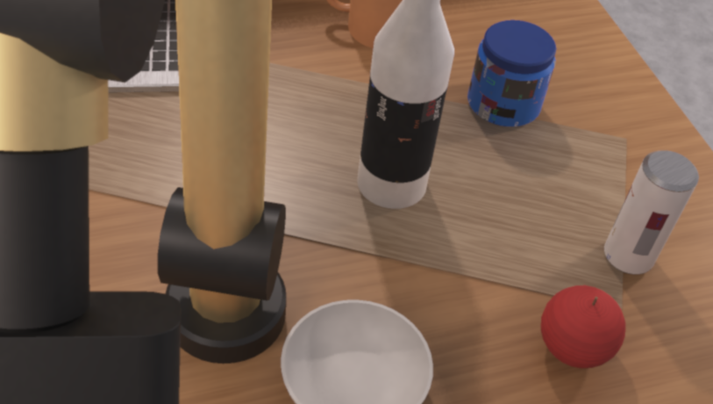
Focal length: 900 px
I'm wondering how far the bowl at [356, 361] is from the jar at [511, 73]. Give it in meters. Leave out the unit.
0.378

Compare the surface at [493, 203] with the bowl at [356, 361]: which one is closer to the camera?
bowl at [356, 361]

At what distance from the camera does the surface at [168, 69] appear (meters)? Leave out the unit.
1.058

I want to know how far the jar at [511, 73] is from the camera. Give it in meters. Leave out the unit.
1.001

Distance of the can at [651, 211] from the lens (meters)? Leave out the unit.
0.855

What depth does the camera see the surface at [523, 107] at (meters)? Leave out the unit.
1.033

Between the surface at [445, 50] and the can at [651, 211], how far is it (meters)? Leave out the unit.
0.248

